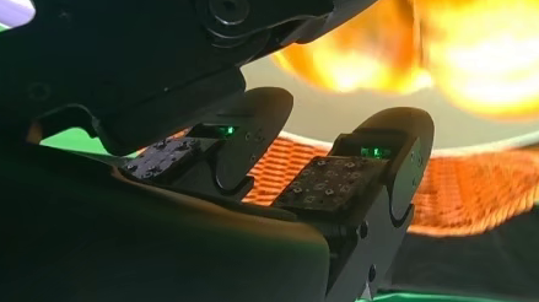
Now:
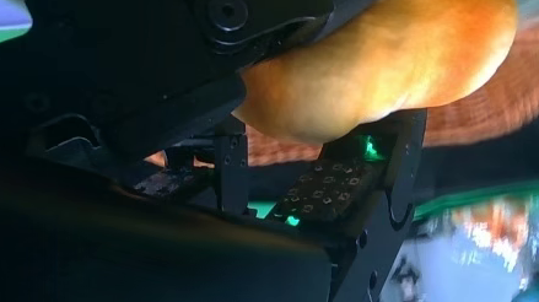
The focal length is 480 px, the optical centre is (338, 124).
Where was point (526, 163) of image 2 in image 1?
[480, 279]
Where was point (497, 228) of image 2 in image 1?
out of view
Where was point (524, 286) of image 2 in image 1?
out of view
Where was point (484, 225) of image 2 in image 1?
out of view
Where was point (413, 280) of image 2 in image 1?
out of view
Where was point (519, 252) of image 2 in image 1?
out of view
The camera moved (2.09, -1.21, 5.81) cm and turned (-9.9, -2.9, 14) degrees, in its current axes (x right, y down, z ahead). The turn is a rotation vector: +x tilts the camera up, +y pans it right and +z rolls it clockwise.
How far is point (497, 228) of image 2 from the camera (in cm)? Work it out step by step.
Match in image 1: out of view, so can't triangulate
Depth ~ 88.4 cm
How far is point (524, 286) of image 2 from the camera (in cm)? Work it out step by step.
Match in image 1: out of view, so can't triangulate
Depth ~ 142.0 cm
